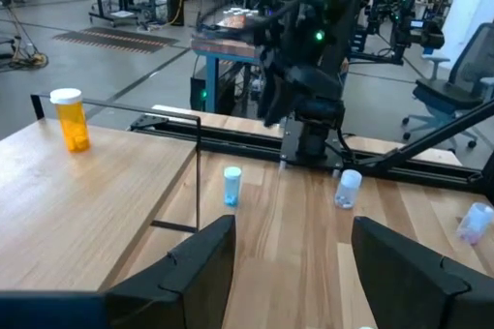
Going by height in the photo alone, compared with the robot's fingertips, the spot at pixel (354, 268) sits lower.
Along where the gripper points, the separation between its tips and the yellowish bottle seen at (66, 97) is 21.4 centimetres.
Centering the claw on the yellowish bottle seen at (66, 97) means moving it 21.1 centimetres left and 2.5 centimetres up.
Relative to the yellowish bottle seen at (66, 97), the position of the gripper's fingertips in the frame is lower.
